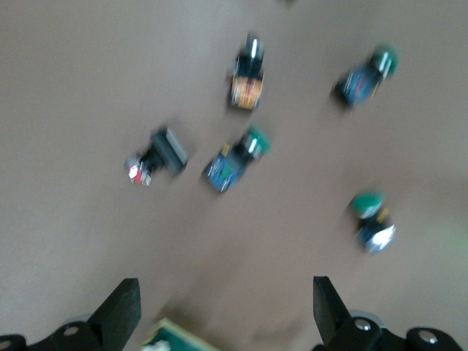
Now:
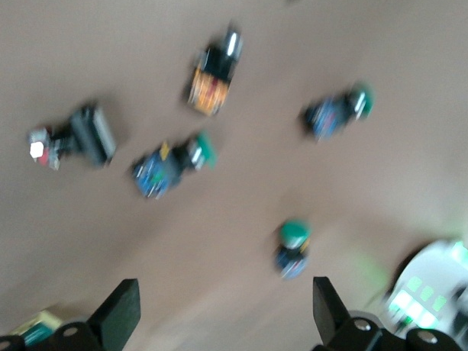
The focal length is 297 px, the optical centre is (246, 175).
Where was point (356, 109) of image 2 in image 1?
[381, 69]
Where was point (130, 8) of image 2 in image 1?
[174, 49]
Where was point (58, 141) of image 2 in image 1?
[147, 161]
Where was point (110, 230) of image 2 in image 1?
[199, 231]
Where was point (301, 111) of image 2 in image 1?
[333, 88]
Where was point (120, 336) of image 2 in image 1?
on the gripper
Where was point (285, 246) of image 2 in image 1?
[360, 218]
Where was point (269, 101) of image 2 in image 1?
[301, 86]
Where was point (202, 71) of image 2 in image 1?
[237, 76]
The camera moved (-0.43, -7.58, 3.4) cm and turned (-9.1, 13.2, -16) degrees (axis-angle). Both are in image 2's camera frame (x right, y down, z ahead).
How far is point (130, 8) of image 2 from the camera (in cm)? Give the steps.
Same point in image 1: (174, 49)
Lens distortion: small
Without the rotation = (174, 49) rotated by (9.1, -13.2, 16) degrees = (139, -52)
Parallax in y = -52 - 8 = -60 px
Pixels from centre = -52 - 175 = -227 px
Depth = (focal length · move down - pixels from centre · move ahead) / parallax = (297 · (-7.58) - (-227) · 3.4) / (-60) = (-2251.26 - (-771.8)) / (-60) = -1479.46 / (-60) = 24.7 cm
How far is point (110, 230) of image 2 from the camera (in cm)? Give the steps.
Same point in image 1: (199, 231)
Lens distortion: small
Without the rotation = (199, 231) rotated by (9.1, -13.2, 16) degrees = (119, 160)
Parallax in y = 160 - 230 = -70 px
Pixels from centre = 160 - 175 = -15 px
Depth = (focal length · move down - pixels from centre · move ahead) / parallax = (297 · (-7.58) - (-15) · 3.4) / (-70) = (-2251.26 - (-51)) / (-70) = -2200.26 / (-70) = 31.4 cm
